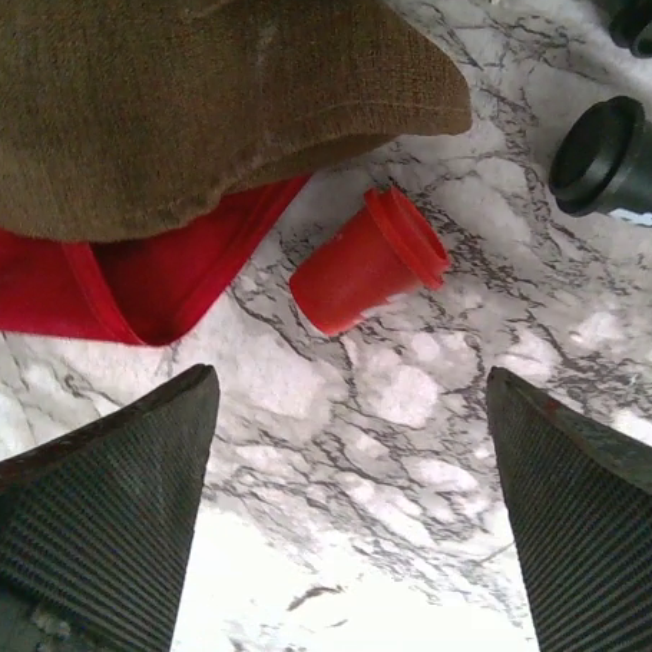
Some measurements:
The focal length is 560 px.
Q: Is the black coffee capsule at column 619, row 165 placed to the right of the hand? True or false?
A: True.
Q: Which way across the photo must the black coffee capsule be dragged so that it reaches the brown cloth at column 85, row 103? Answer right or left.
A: Left.
